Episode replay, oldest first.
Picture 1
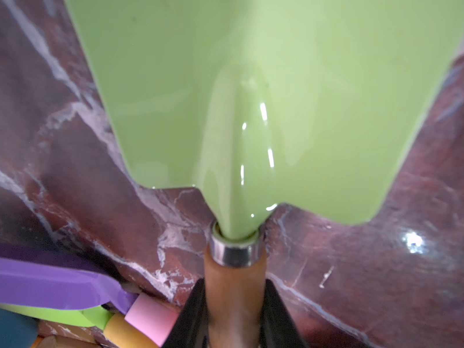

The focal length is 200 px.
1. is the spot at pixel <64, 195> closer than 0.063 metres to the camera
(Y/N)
N
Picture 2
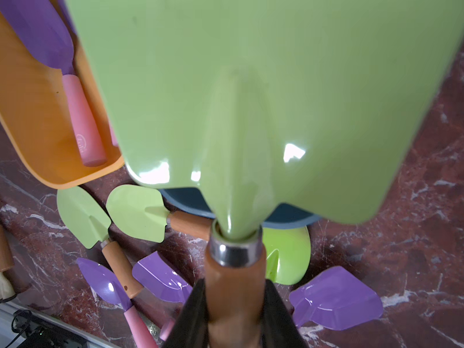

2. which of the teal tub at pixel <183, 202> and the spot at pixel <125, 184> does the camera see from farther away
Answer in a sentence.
In this photo, of the teal tub at pixel <183, 202> and the spot at pixel <125, 184>, the more distant one is the spot at pixel <125, 184>.
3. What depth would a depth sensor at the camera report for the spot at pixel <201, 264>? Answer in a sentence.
The spot at pixel <201, 264> sits 0.272 metres from the camera.
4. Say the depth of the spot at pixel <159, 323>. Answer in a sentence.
In camera coordinates, the spot at pixel <159, 323> has a depth of 0.331 metres.
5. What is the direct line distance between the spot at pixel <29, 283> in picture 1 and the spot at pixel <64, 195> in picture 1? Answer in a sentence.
The vector from the spot at pixel <29, 283> in picture 1 to the spot at pixel <64, 195> in picture 1 has a length of 0.079 metres.
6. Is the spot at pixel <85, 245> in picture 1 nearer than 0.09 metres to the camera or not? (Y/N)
N
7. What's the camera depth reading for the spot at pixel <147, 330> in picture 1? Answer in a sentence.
Along the camera's viewing axis, the spot at pixel <147, 330> in picture 1 is 0.130 metres out.
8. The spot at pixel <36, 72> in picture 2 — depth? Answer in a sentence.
The image puts the spot at pixel <36, 72> in picture 2 at a depth of 0.242 metres.
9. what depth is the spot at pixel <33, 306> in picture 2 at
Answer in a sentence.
The z-distance from the camera to the spot at pixel <33, 306> in picture 2 is 0.434 metres.
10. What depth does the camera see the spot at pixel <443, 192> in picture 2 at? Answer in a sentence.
The distance from the camera to the spot at pixel <443, 192> in picture 2 comes out to 0.177 metres.
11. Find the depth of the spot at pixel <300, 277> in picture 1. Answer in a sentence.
The image puts the spot at pixel <300, 277> in picture 1 at a depth of 0.100 metres.
